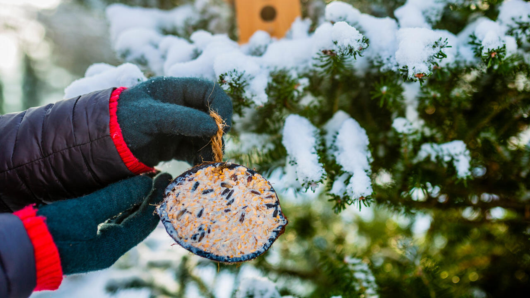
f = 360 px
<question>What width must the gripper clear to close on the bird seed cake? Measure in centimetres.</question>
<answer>12</answer>
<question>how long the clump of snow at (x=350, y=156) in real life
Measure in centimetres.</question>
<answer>10</answer>
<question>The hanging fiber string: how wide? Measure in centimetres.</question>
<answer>1</answer>
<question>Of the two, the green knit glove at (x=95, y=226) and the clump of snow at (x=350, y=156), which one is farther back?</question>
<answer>clump of snow</answer>
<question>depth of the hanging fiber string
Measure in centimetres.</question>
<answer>36</answer>
